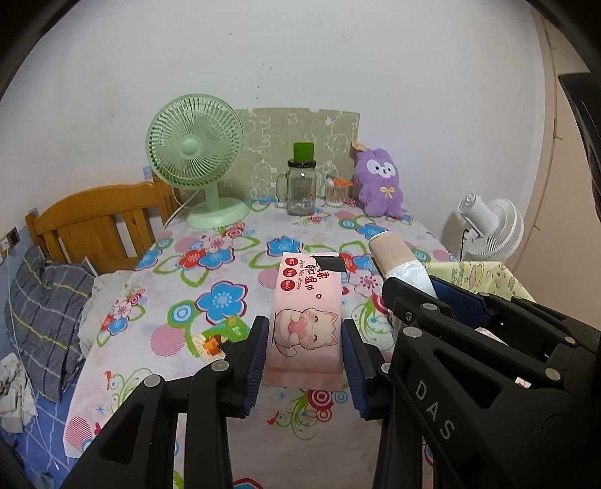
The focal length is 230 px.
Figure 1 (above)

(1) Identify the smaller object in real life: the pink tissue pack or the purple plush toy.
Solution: the pink tissue pack
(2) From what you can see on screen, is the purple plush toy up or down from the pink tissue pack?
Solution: up
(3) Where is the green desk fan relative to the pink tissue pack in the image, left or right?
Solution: left
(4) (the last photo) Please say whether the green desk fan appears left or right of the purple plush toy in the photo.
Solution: left
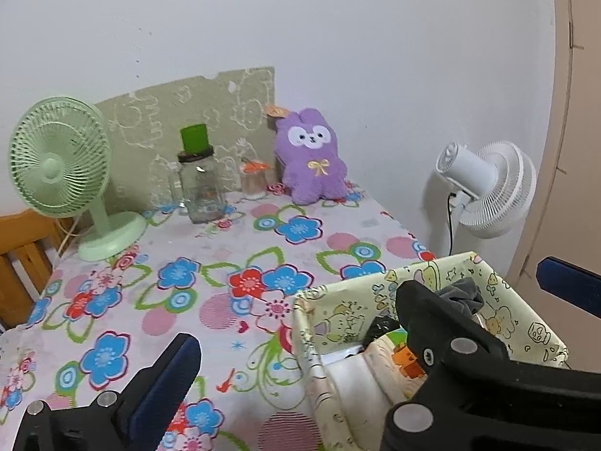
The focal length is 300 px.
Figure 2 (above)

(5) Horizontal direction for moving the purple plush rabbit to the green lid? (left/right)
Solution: left
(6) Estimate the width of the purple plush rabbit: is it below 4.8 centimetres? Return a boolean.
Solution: false
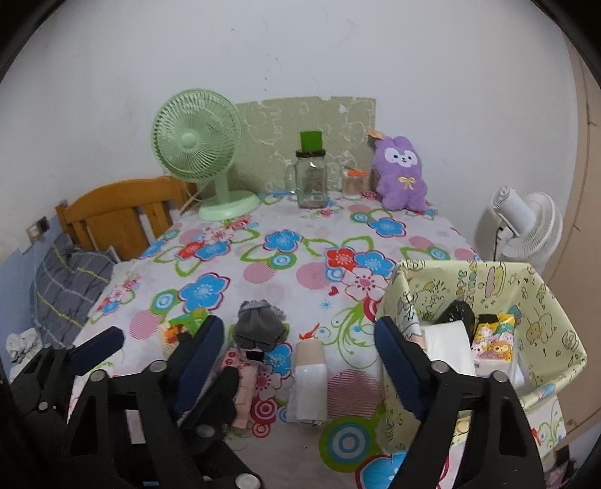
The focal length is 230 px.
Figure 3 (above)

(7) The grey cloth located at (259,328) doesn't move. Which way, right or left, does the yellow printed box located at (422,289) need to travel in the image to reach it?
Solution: left
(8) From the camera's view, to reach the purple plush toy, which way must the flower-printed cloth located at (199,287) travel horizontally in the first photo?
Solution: right
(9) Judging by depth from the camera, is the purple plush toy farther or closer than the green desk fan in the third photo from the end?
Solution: farther
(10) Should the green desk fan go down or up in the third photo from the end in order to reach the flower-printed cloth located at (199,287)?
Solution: down
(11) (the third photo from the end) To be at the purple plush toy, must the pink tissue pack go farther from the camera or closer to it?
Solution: farther
